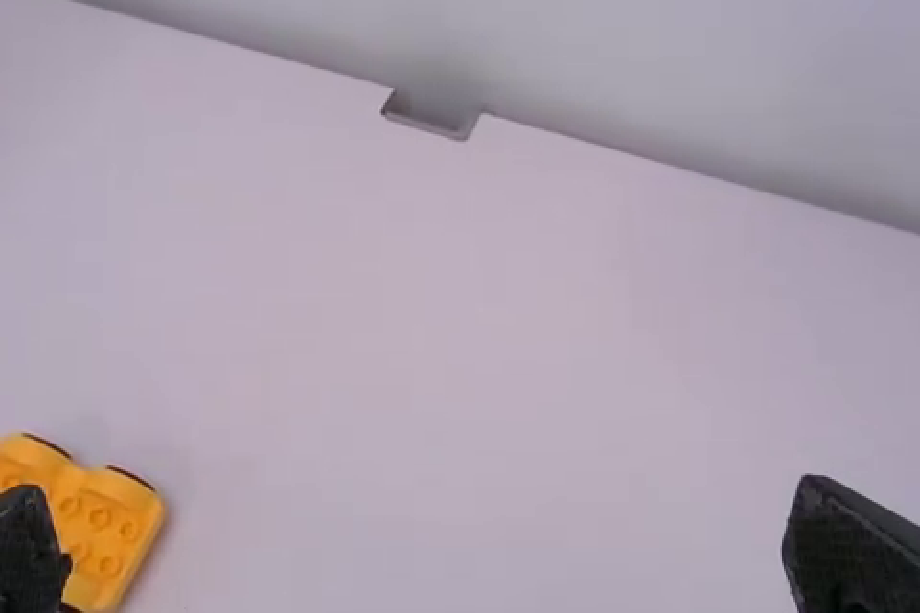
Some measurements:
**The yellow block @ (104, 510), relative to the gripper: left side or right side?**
left

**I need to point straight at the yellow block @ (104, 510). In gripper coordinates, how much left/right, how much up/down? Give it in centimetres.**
left: 14.1 cm, down: 17.8 cm

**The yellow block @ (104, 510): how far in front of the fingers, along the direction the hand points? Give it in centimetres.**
~17.9 cm

